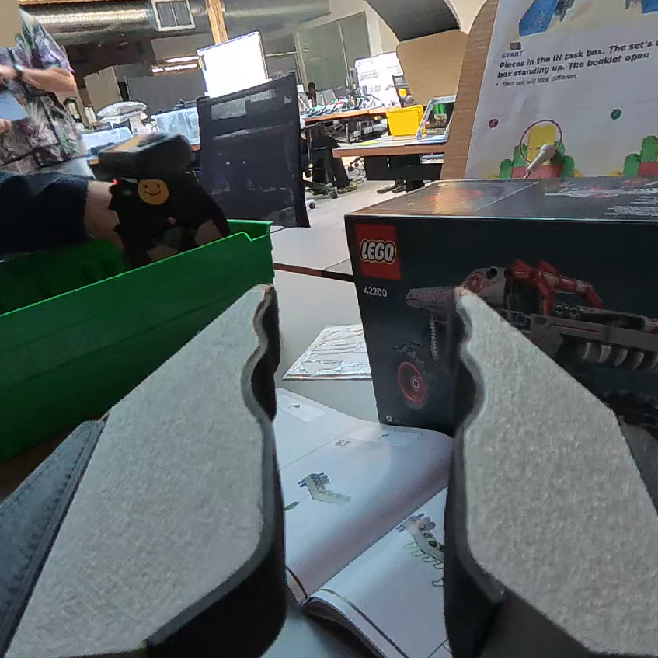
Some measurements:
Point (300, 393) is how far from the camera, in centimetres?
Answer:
47.2
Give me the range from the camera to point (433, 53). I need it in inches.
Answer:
85.0
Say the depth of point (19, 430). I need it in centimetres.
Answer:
45.2
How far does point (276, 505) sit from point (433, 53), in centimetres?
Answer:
231.8
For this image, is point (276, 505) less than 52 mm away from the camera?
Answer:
Nope.
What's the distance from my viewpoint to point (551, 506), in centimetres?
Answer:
7.7
